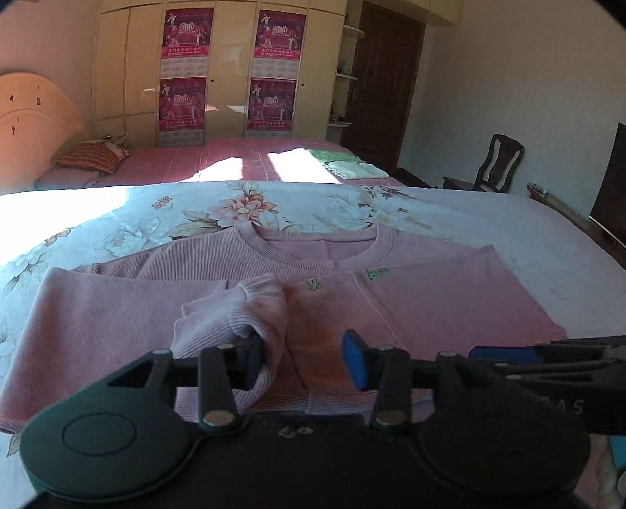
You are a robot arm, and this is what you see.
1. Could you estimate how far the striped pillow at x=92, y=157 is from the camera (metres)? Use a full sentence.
The camera is separated from the striped pillow at x=92, y=157 by 1.216 m.
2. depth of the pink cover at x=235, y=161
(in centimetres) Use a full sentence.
The pink cover at x=235, y=161 appears at a camera distance of 135.9 cm.
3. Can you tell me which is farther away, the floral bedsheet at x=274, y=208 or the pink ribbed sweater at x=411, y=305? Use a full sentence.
Given the floral bedsheet at x=274, y=208 and the pink ribbed sweater at x=411, y=305, the farther one from the lens is the floral bedsheet.
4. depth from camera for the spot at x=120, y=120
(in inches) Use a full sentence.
The range from the camera to the spot at x=120, y=120 is 71.7 in.
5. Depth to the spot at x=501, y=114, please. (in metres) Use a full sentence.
The spot at x=501, y=114 sits 1.928 m from the camera.
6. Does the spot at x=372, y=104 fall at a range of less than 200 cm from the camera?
no
